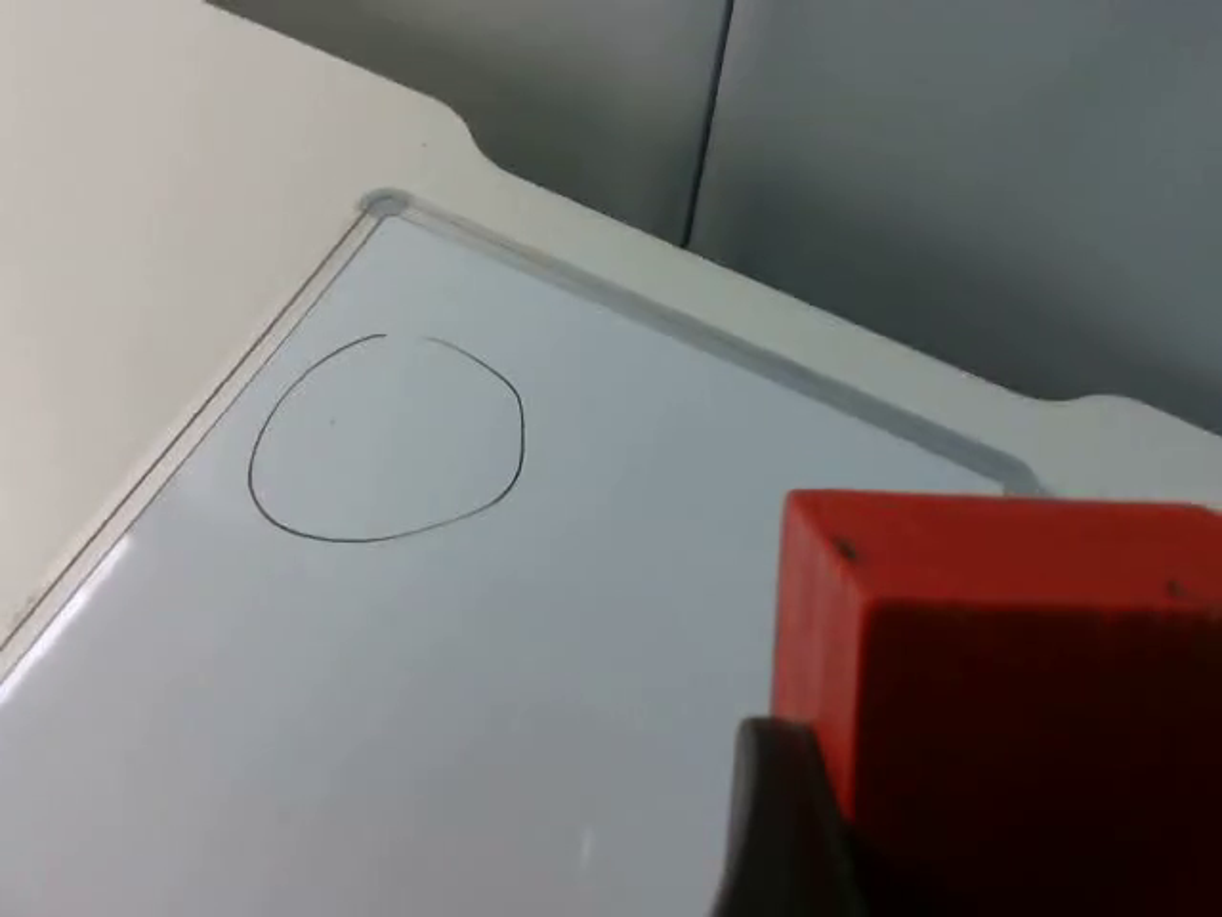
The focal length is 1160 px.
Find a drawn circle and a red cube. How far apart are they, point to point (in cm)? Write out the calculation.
Drawn circle: at (384, 440), depth ≈ 57.6 cm
Red cube: at (1012, 690), depth ≈ 9.5 cm
Gap in the image plane ≈ 15.0 cm
Depth gap = 57.6 − 9.5 = 48.1 cm
Straight-line distance = √(gap in the image plane² + depth gap²) = √(15.0² + 48.1²) = 50.4 cm
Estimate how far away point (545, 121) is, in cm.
74.3
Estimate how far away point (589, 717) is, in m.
0.515
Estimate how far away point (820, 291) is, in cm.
73.7
